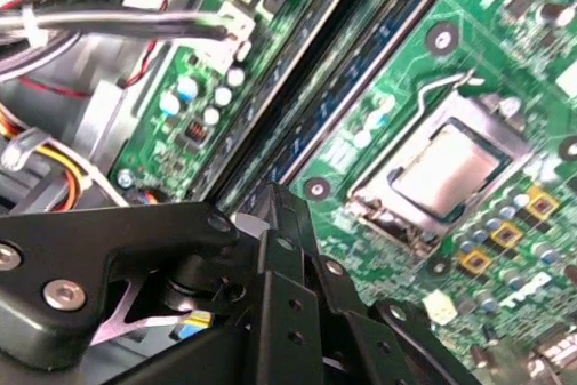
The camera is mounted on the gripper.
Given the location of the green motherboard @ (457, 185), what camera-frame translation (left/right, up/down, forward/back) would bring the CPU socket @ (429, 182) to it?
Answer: Right 0.012 meters; down 0.001 meters; forward 0.000 meters.
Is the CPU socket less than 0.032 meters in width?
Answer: No.
